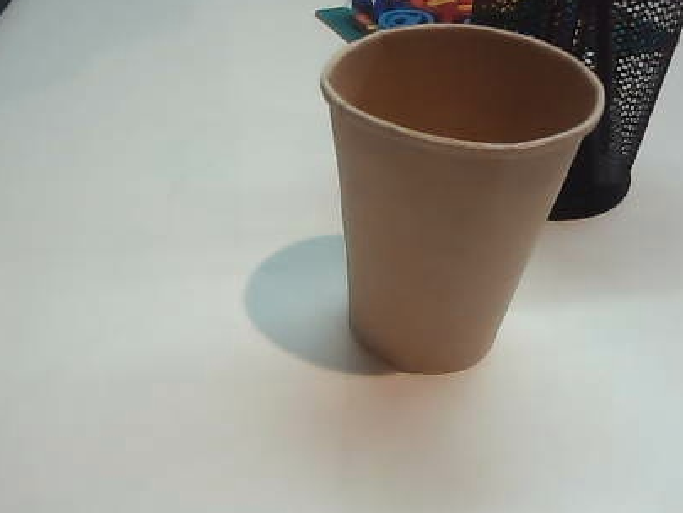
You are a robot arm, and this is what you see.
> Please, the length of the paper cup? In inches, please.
Approx. 4.2 inches
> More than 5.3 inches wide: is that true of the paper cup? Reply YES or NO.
NO
